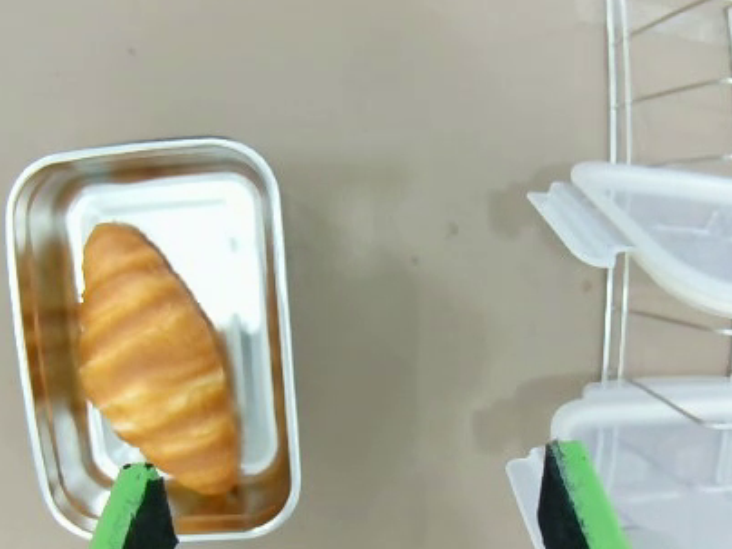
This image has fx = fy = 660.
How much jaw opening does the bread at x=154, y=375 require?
Side to side, the width of the bread at x=154, y=375 is about 7.0 cm.
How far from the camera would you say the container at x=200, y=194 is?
From where the picture was taken, the container at x=200, y=194 is about 32.6 cm away.
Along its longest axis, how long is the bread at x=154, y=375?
The maximum extent of the bread at x=154, y=375 is roughly 13.1 cm.
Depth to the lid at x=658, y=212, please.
From the lens, the lid at x=658, y=212 is about 26.6 cm away.
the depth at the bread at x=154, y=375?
The camera is separated from the bread at x=154, y=375 by 29.6 cm.
